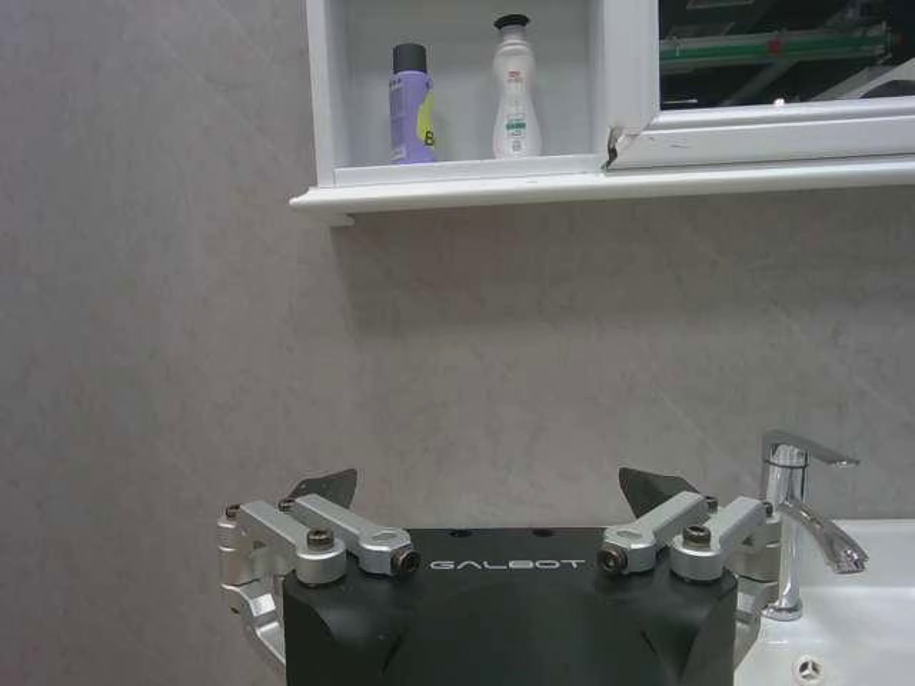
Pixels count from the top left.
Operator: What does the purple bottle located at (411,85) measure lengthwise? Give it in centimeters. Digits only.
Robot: 11.9
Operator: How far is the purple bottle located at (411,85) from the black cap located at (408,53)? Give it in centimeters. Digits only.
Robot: 3.2
